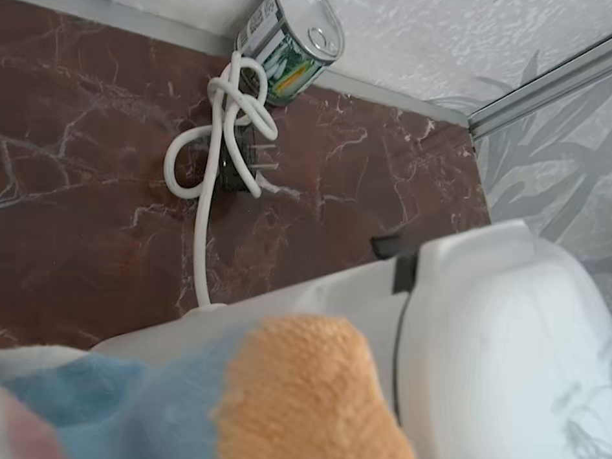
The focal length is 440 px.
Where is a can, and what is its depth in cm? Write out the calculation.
Pixel: (292, 36)
Edges: (258, 6), (319, 72)
Span in pixels = √((319 - 258)² + (72 - 6)²) = 90 px
Physical span ≈ 7.0 cm
Depth = focal length · physical span / span in pixels = 440 · 7.0 / 90 = 34.2 cm
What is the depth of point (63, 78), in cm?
28.5
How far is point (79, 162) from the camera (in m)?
0.280
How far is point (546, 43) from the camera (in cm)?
55.6
